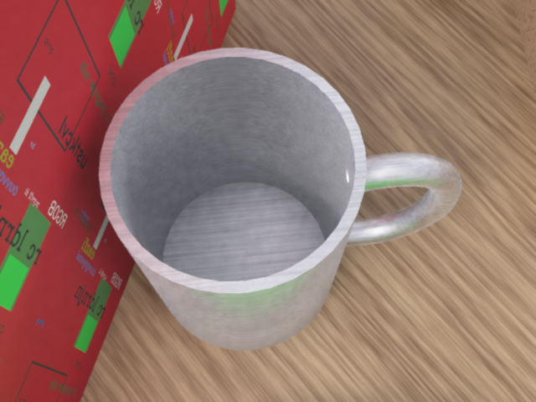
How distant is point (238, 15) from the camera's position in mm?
314

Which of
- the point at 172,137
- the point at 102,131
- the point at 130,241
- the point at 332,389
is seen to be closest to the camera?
the point at 130,241

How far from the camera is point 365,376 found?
256 mm

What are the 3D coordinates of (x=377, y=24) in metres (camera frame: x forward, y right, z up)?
(0.312, 0.050, 0.081)

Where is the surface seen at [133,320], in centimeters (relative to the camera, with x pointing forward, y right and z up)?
(26.4, -5.2, -4.7)

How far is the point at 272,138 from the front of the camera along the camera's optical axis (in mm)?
237

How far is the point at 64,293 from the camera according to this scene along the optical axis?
0.206 meters

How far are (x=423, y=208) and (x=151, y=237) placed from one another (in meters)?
0.096

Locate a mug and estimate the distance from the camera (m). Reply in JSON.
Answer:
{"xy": [250, 192], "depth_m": 0.278}

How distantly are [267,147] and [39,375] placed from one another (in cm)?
10.8

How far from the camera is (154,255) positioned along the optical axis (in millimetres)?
247

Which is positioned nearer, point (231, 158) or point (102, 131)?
point (102, 131)

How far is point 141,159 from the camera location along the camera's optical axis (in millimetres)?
210

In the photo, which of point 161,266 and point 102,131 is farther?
point 102,131

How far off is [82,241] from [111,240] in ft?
0.090

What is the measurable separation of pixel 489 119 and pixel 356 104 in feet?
0.190

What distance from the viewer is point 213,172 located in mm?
264

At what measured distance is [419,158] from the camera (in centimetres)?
19.5
